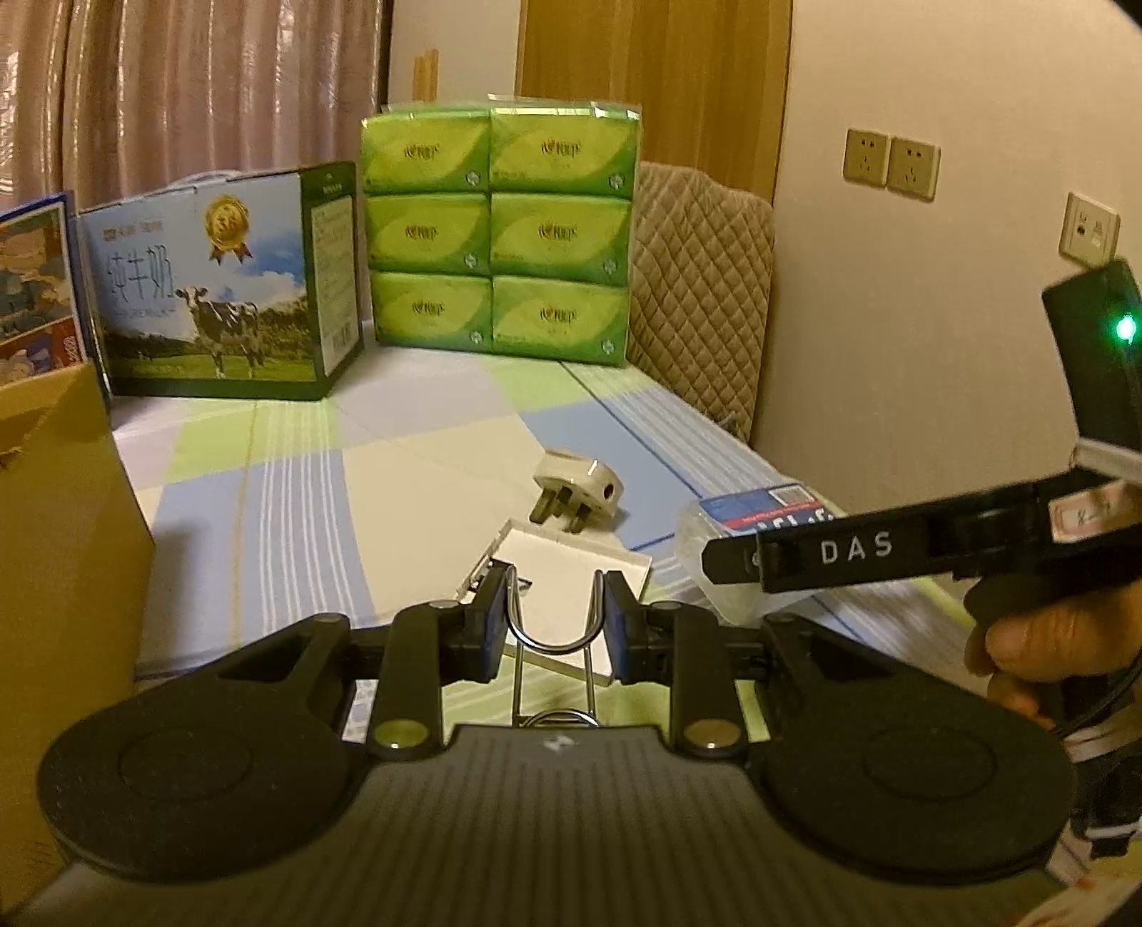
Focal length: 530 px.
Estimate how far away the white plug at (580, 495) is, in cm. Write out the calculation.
Actual span: about 4.9 cm
Endpoints: (537, 484), (616, 504)
Span in the image = sqrt((616 - 537)^2 + (504 - 484)^2) = 81 px
Depth = focal length * actual span / span in the image = 530 * 4.9 / 81 = 32.1 cm
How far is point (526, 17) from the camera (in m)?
0.488
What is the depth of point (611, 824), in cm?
4.6
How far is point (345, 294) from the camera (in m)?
0.461
